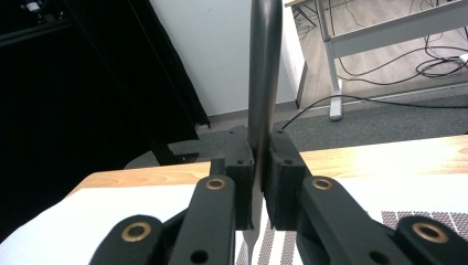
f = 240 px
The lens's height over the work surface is 22 cm.
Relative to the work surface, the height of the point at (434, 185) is 0 cm.
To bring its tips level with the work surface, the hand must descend 16 cm.
